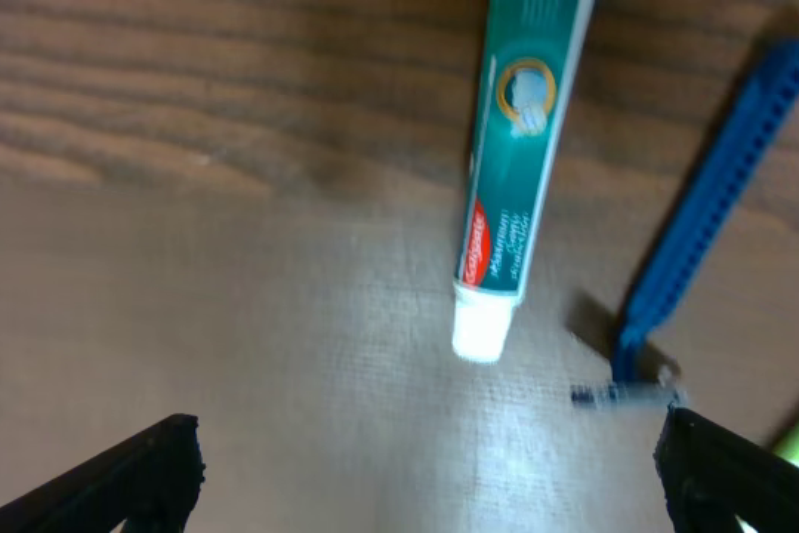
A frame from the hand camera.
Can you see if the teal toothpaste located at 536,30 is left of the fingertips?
No
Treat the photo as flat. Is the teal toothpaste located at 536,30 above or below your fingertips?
Above.
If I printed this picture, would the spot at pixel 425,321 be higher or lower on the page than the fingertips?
Higher.
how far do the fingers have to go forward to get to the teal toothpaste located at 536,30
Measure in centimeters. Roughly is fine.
Roughly 6 centimeters.
